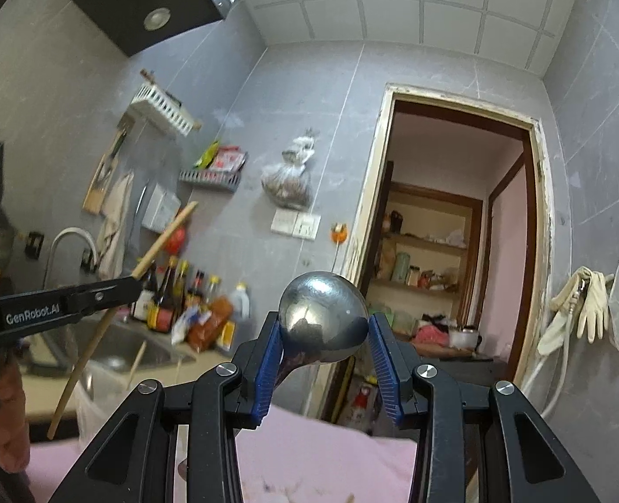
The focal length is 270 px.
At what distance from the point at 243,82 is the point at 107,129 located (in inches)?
32.90

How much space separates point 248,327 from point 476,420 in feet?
2.85

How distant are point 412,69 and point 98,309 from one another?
1387 millimetres

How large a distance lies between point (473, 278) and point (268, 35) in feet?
7.26

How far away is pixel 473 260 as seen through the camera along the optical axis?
6.078ft

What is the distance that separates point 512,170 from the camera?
133.8 centimetres

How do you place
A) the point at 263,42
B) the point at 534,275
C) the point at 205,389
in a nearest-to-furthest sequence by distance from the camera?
the point at 205,389 < the point at 534,275 < the point at 263,42

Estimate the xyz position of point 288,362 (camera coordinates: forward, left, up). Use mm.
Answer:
(114, 10, -50)

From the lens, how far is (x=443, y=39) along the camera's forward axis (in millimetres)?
899

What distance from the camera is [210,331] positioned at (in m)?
0.80

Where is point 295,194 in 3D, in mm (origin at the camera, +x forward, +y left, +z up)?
(908, 49, 193)

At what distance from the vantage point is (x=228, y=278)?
3.208 feet

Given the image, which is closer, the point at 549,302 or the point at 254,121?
the point at 549,302

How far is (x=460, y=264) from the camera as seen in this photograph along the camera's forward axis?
1985 millimetres

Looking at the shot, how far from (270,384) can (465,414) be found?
0.220ft

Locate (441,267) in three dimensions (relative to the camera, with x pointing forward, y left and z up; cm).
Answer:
(204.6, -109.0, -13.2)

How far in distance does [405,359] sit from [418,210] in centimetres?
233.1

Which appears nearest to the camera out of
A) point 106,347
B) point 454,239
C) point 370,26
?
point 106,347

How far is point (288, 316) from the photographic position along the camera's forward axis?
0.11 metres

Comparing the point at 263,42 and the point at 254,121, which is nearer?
the point at 254,121

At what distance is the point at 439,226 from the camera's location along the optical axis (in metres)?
2.12

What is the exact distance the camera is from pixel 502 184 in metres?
1.52

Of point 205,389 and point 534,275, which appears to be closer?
point 205,389
